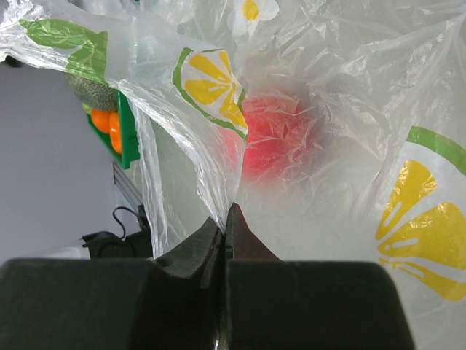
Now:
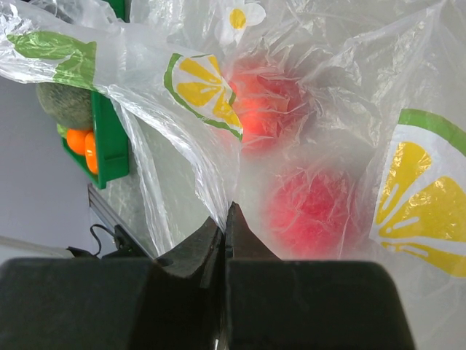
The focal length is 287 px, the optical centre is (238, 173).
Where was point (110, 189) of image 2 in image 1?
[134, 168]
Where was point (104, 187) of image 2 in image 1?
[128, 166]
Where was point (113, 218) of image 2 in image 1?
[138, 197]
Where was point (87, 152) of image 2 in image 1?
[112, 130]
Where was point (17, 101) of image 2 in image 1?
[43, 77]
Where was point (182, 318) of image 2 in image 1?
on the gripper
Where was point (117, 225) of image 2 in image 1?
[141, 205]
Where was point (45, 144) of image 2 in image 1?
[71, 121]
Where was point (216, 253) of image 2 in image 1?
on the gripper
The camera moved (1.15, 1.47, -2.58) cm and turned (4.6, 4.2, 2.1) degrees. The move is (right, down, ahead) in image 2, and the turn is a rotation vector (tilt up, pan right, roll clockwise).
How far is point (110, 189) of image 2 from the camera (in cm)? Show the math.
Match in image 1: (134, 168)
Lens distortion: small
Corrected for the turn = (134, 168) rotated by (-4.6, -4.2, -2.1) degrees = (110, 196)
Parallax in y = 196 - 189 = 7 px, too small to triangulate
Depth by eye: about 68.4 cm
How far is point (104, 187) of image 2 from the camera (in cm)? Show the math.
Match in image 1: (128, 166)
Lens distortion: small
Corrected for the turn = (128, 166) rotated by (-4.6, -4.2, -2.1) degrees = (103, 194)
Parallax in y = 194 - 187 = 7 px, too small to triangulate
Depth by eye: about 53.9 cm
